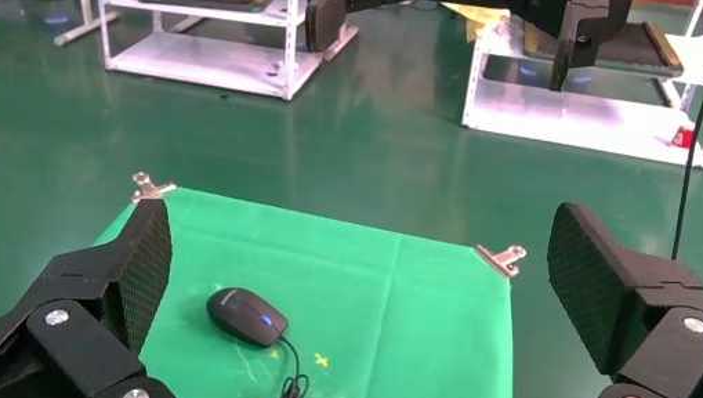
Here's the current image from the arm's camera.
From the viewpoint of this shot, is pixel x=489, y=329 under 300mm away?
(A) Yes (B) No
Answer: B
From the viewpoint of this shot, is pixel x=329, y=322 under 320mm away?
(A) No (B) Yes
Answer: A
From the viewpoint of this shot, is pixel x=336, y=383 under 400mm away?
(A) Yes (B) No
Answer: B
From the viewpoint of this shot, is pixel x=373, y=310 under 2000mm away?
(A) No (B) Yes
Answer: B
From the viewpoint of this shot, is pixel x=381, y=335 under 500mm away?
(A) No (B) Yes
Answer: A
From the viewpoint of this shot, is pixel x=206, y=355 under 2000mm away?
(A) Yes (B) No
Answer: A
